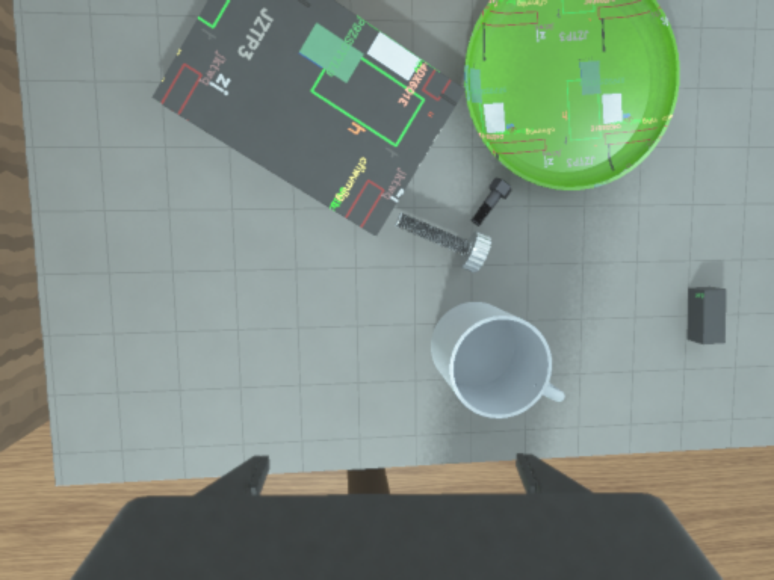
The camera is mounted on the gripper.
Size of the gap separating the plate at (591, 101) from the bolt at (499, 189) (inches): 0.4 in
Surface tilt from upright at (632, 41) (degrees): 89 deg
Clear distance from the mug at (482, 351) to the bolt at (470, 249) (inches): 1.2 in
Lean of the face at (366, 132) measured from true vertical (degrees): 90 deg
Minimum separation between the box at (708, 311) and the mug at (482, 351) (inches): 6.5 in
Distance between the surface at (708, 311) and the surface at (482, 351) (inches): 9.1 in
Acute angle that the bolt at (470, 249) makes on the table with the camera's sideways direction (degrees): 23 deg
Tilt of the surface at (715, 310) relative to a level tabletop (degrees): 0 deg
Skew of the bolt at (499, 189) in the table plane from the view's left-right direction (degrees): 54 deg
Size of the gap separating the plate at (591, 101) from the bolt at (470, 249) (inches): 2.5 in
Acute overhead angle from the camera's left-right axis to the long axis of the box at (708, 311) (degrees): 87 deg
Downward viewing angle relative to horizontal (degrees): 82 deg
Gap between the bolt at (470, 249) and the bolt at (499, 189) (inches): 0.3 in
